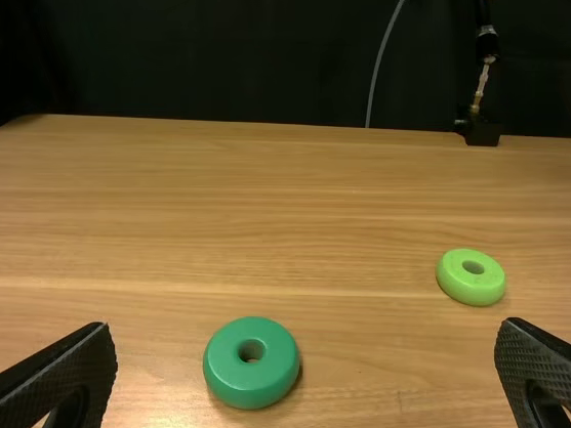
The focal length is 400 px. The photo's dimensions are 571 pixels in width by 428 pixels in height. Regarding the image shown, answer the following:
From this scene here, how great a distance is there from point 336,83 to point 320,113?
0.195ft

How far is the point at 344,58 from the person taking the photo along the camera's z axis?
2.141 feet

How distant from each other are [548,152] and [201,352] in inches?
21.91

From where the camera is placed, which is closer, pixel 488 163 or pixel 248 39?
pixel 488 163

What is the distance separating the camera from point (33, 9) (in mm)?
618

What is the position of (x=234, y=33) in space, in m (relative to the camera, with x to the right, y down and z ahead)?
(-0.082, -0.292, 0.637)

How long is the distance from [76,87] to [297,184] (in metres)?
0.474

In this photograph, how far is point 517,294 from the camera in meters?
0.317

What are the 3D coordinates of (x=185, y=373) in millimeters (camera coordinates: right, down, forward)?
(-62, 98, 252)

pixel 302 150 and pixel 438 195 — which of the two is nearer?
pixel 438 195

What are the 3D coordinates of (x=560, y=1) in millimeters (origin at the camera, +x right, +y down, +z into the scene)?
(441, -341, 610)

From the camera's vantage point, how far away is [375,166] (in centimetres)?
49.8

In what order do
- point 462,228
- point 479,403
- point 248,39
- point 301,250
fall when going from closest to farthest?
point 479,403 < point 301,250 < point 462,228 < point 248,39

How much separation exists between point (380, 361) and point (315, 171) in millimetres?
266

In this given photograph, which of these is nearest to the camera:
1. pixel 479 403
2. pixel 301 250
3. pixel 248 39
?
pixel 479 403

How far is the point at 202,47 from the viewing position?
649mm

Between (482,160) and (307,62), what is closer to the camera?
(482,160)

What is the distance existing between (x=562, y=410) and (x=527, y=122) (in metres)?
0.792

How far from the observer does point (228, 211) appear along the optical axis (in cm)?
40.4

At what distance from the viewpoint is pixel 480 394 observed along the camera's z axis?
0.244m

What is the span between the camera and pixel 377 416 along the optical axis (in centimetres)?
23.2

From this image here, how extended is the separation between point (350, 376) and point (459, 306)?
0.362 ft

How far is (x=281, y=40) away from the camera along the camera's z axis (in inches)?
25.24
